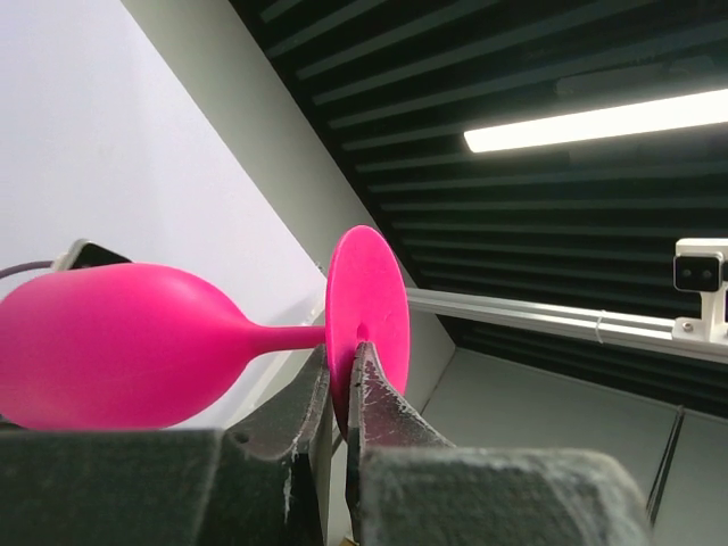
Pixel x=510, y=357 sits 3.2 metres from the camera.
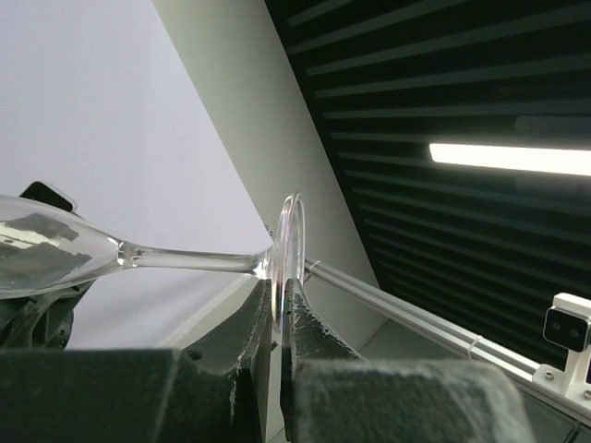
Pixel x=567, y=205 sits 1.5 metres from the camera.
